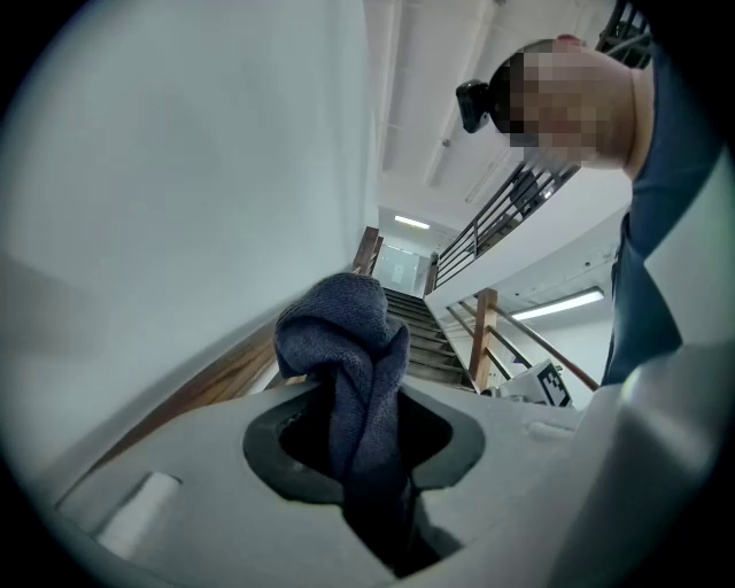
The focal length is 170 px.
1. Please compute the straight-line distance between the dark blue cloth near 346,343 and the spot at pixel 252,292. Measure in mm.
355mm
2. The spot at pixel 233,319 to the spot at pixel 396,369, how far? Measure in mm.
357mm
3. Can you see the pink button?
no
